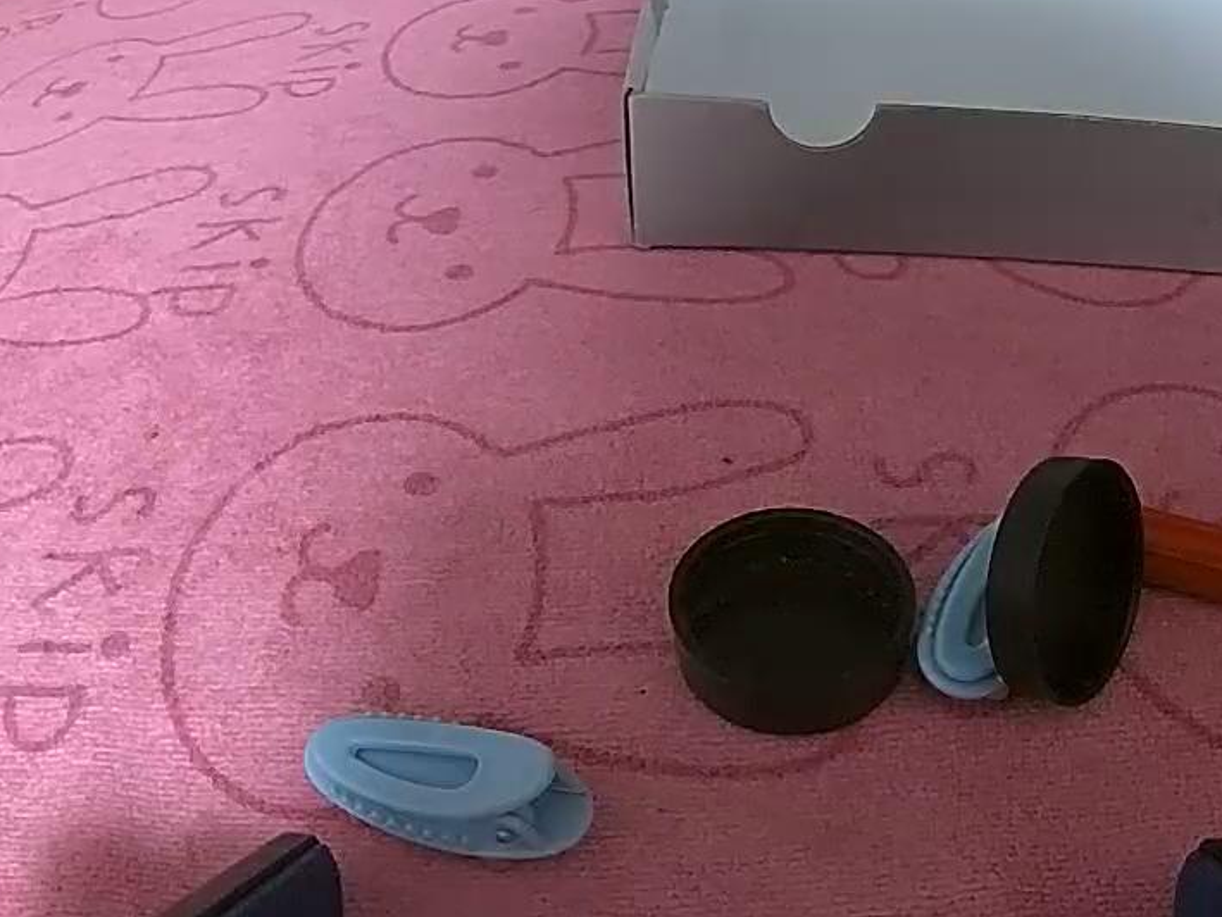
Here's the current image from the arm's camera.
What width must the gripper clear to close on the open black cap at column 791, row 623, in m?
0.034 m
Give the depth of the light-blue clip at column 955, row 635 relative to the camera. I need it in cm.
17.4 cm
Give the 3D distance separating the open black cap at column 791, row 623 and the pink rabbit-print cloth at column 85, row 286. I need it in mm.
190 mm
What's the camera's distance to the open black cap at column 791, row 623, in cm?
18.0 cm
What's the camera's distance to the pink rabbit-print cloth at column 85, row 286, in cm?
26.0 cm
